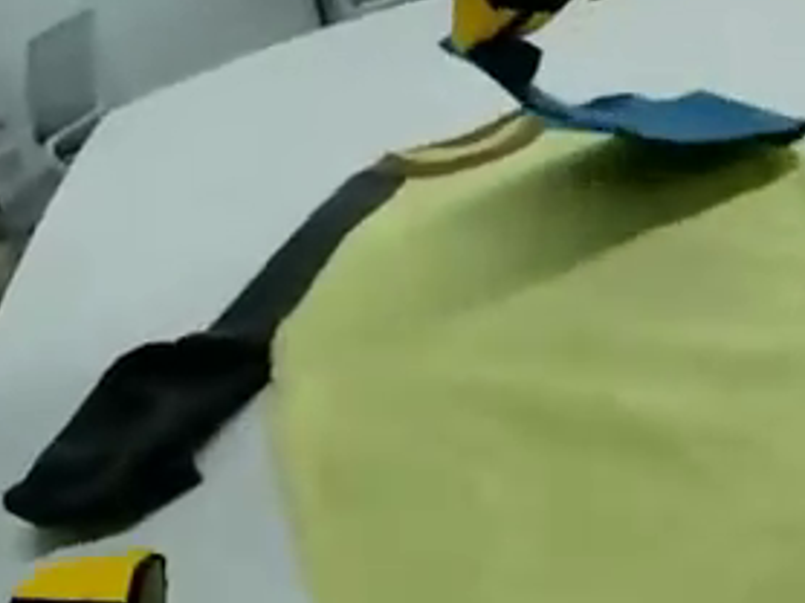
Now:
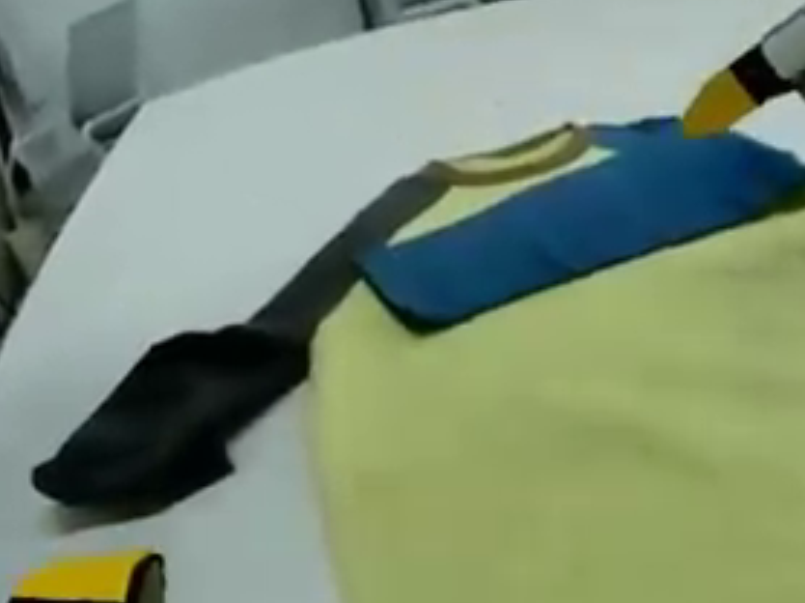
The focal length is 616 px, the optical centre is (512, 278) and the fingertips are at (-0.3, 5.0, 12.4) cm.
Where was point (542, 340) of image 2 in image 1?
[510, 330]
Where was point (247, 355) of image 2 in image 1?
[209, 364]
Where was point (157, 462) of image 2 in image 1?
[125, 479]
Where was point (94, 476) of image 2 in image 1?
[63, 497]
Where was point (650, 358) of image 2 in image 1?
[620, 341]
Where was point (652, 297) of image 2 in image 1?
[619, 279]
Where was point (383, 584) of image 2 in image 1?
[356, 586]
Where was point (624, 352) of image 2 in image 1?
[593, 337]
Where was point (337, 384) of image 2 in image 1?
[300, 386]
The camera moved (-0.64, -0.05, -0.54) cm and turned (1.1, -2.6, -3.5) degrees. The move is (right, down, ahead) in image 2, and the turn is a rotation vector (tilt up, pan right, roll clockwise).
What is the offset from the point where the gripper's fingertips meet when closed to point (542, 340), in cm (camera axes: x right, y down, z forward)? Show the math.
Match in image 1: (510, 330)
Lens distortion: small
Corrected for the turn = (510, 330) rotated by (-1.1, 2.6, 3.5) degrees = (534, 343)
Disparity in x = 534 − 542 = -8 px, too small to triangulate
Estimated depth ≈ 29.7 cm
Right of the camera = (x − centre x) × depth ÷ focal length = (542 − 512) × 29.7 ÷ 616 = 1.4 cm
Down from the camera = (y − centre y) × depth ÷ focal length = (340 − 278) × 29.7 ÷ 616 = 3.0 cm
From the fingertips = (right, down, depth) − fingertips = (1.4, 3.0, 29.7) − (-0.3, 5.0, 12.4) = (1.7, -2.0, 17.3) cm
Would closing now pinch that exact spot? no
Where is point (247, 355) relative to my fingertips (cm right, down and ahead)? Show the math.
Match in image 1: (209, 364)
Lens distortion: too large to triangulate
Estimated depth ≈ 29.3 cm
Right of the camera ≈ -13.6 cm
Down from the camera ≈ 3.9 cm
From the fingertips = (right, down, depth) − fingertips = (-13.6, 3.9, 29.3) − (-0.3, 5.0, 12.4) = (-13.3, -1.1, 16.9) cm
Would closing now pinch that exact spot? no
